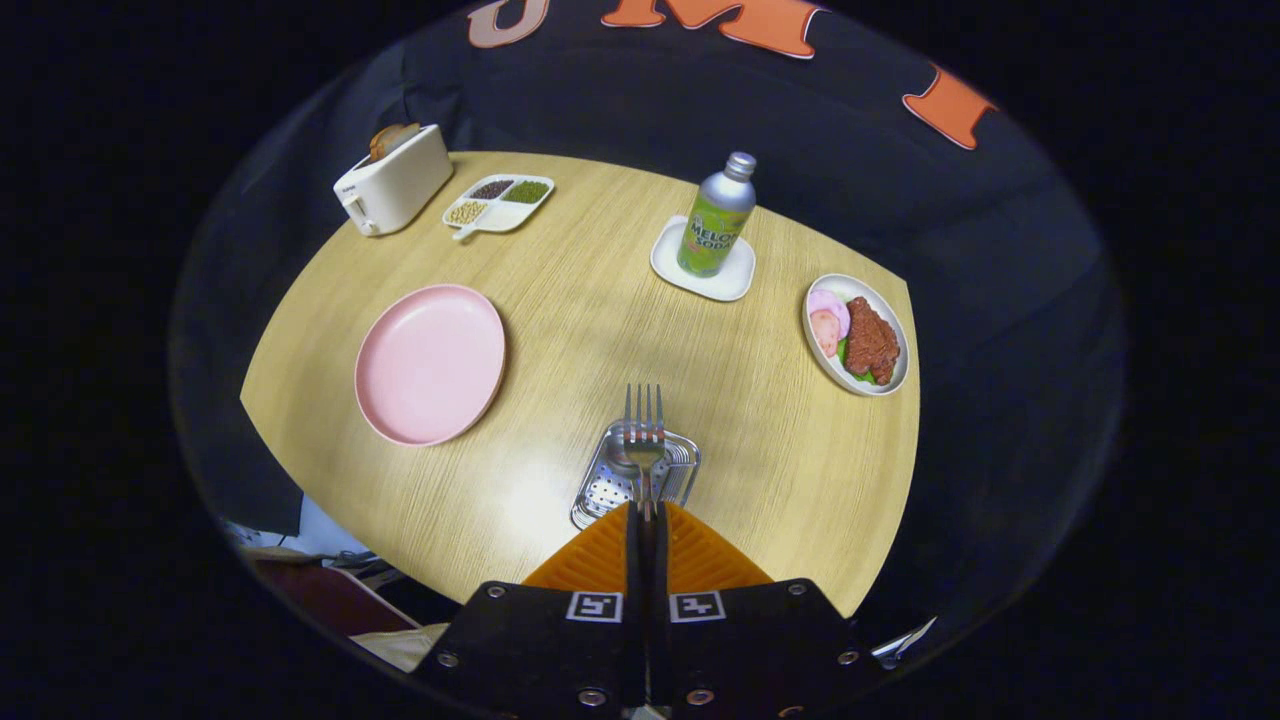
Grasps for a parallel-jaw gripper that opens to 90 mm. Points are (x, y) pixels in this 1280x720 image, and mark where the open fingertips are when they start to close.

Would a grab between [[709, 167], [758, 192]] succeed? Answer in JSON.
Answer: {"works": true}

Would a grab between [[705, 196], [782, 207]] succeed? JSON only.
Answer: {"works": false, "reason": "misses"}

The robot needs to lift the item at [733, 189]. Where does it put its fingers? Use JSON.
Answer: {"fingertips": [[700, 177], [773, 189]]}

